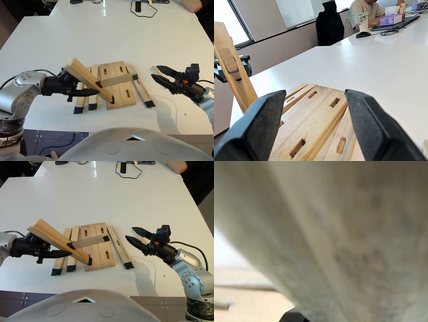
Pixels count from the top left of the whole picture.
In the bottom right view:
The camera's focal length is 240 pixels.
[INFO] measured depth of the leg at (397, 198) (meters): 0.040
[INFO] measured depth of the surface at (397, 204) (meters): 0.040
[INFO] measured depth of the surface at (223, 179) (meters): 0.048
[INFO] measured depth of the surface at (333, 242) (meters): 0.047
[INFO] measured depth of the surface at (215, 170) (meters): 0.047
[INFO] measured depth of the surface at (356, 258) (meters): 0.048
